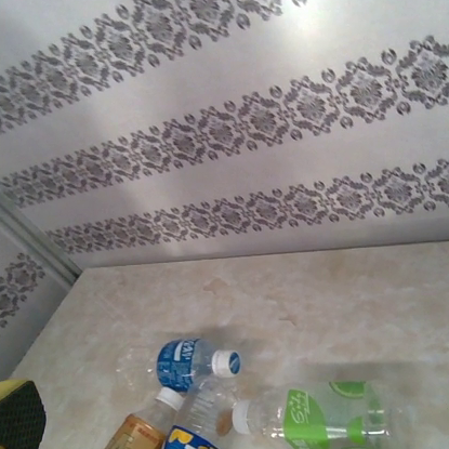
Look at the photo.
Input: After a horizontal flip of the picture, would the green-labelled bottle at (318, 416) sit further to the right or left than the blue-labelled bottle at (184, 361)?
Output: Left.
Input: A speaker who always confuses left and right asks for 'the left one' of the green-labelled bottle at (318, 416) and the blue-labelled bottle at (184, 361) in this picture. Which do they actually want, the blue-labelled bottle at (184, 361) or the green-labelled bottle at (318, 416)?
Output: The green-labelled bottle.
